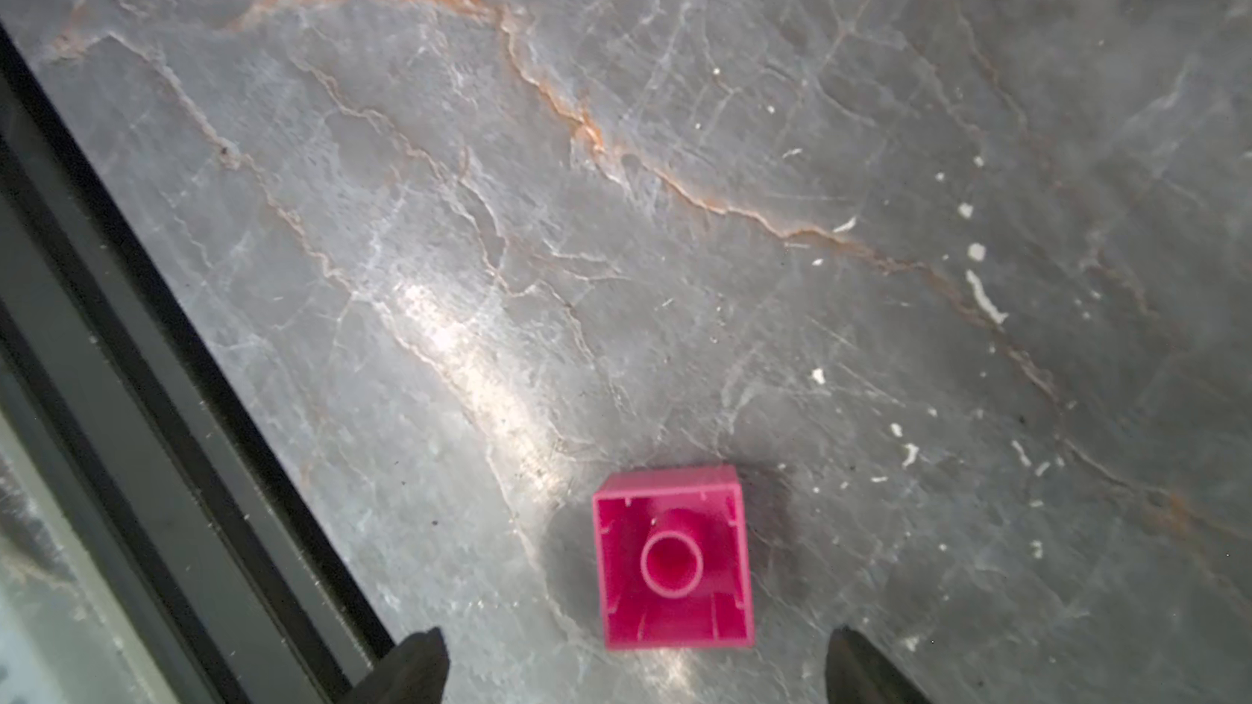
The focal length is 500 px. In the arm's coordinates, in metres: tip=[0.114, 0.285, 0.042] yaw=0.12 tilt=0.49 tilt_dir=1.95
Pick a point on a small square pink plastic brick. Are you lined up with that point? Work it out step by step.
Small square pink plastic brick: at (675, 555)
Going straight down, the gripper lands at: (649, 623)
Offset right in the picture ≈ 0.006 m
Offset up in the picture ≈ 0.013 m
Picture right, in the arm's axes = (cos(yaw), sin(yaw)) = (cos(0.12), sin(0.12)) = (0.993, 0.120)
Picture up, in the arm's axes = (-sin(yaw), cos(yaw)) = (-0.120, 0.993)
Move = offset right · picture right + offset up · picture up = 0.006 · (0.993, 0.120) + 0.013 · (-0.120, 0.993) = (0.004, 0.014) m
Target = tip + move = (0.114, 0.285) + (0.004, 0.014) = (0.118, 0.299) m
Distance to move = √(0.004² + 0.014²) = 0.015 m
Lined up (within 0.02 m)? 0.015 < 0.02, so yes
